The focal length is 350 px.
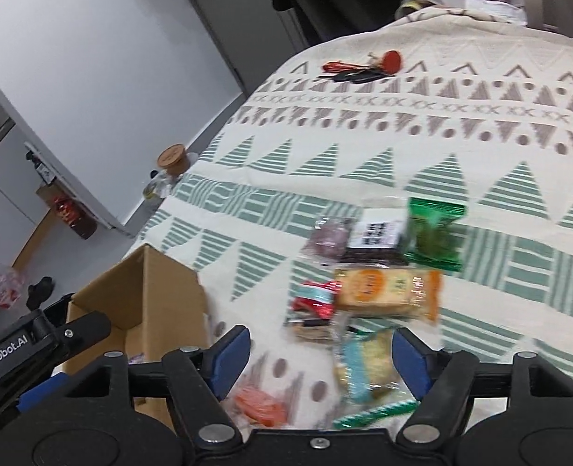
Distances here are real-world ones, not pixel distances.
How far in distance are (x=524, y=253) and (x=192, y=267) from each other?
14.59 inches

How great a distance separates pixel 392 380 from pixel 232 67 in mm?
1705

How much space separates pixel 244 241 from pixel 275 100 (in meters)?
0.304

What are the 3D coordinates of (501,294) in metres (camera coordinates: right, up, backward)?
(0.166, -0.047, -0.231)

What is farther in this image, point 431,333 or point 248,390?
point 248,390

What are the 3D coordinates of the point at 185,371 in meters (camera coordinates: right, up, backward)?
(-0.026, -0.035, -0.081)

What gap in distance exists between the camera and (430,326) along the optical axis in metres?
0.245

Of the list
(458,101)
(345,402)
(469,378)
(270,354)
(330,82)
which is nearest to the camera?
(469,378)

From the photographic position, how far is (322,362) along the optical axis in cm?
27.0

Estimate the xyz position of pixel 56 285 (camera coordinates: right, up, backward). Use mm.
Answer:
(-1213, -255, -1525)

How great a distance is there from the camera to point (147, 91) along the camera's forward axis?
132.3 cm

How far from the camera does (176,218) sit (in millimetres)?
514

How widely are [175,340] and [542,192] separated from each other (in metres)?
0.355

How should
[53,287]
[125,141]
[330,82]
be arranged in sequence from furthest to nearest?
1. [53,287]
2. [125,141]
3. [330,82]

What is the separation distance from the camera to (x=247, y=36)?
1373mm

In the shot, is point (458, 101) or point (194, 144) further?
point (194, 144)

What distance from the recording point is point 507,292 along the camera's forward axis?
22.8 centimetres

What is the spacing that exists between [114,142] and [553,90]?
4.675 feet

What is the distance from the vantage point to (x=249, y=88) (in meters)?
1.654

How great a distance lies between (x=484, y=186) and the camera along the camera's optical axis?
29.5 cm

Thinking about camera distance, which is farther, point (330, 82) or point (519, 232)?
point (330, 82)

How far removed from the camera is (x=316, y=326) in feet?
0.897

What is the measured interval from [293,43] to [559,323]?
139.0cm
